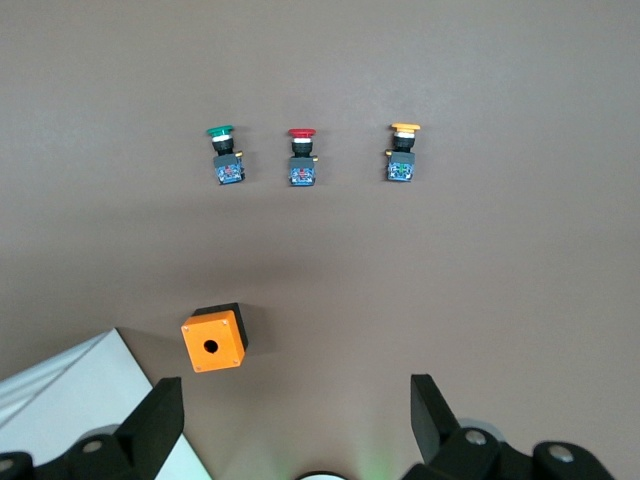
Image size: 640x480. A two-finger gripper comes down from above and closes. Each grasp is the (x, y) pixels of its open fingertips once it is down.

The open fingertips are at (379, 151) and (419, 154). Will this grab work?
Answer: Yes

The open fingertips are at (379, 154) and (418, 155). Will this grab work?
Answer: Yes

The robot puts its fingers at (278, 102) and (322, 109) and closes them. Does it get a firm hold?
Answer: No

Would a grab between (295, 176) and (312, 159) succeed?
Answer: No

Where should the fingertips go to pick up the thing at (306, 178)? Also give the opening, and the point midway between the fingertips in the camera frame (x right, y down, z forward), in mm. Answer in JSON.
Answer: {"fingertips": [[285, 157], [325, 158]], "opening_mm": 57, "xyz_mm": [-25, -119, 551]}

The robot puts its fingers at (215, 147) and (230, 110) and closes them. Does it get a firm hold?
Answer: No

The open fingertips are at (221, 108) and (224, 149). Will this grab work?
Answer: No

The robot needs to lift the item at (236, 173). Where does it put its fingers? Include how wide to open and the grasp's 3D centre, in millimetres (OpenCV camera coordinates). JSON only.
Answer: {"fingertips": [[210, 157], [250, 151]], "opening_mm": 60, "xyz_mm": [-131, -124, 553]}

